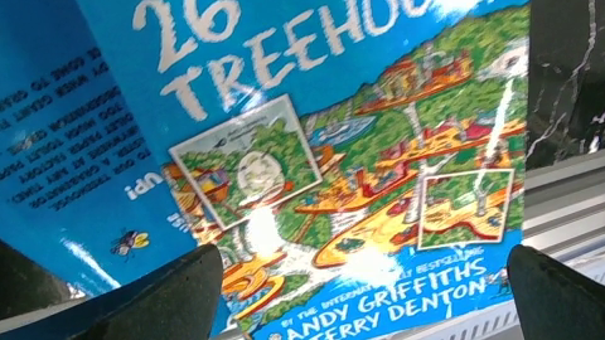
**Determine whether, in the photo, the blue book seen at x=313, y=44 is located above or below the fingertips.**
above

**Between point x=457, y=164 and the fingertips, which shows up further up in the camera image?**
point x=457, y=164

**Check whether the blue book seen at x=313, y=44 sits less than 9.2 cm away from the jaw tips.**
yes

